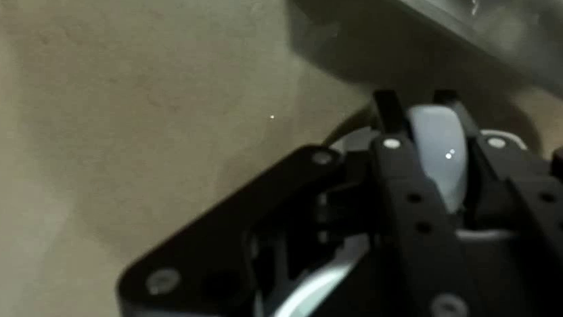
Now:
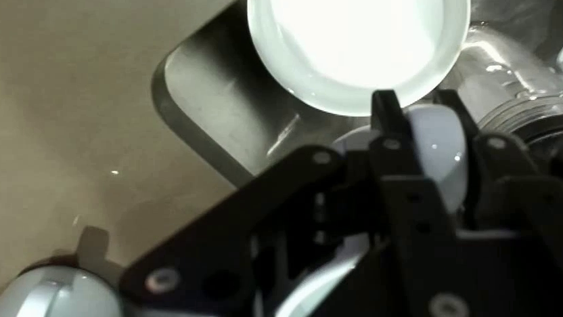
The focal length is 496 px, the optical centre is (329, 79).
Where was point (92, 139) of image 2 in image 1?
[247, 40]
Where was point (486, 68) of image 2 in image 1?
out of view
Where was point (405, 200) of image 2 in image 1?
on the gripper
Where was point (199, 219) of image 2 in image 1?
on the gripper
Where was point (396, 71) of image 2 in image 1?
out of view
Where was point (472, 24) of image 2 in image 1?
out of view
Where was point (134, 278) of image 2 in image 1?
on the gripper
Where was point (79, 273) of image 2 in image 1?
hidden
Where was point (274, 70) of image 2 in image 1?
out of view
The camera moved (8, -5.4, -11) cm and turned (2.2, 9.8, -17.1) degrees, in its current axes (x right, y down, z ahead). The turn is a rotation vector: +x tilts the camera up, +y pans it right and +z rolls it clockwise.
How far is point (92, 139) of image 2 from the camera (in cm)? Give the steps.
Same point in image 1: (247, 40)
Lens distortion: small
With the camera's turn undone = (247, 40) rotated by (-2.2, -9.8, 17.1) degrees = (171, 21)
Disparity in y = 21 - 139 = -118 px
Pixels from centre = 21 - 79 = -58 px
Depth = (focal length * move down - pixels from centre * move ahead) / disparity = (496 * (-5.4) - (-58) * (-11)) / (-118) = (-2678.4 - 638) / (-118) = -3316.4 / (-118) = 28.1 cm
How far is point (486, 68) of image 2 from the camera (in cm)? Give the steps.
Same point in image 1: out of view, so can't triangulate
Depth ≈ 36.0 cm
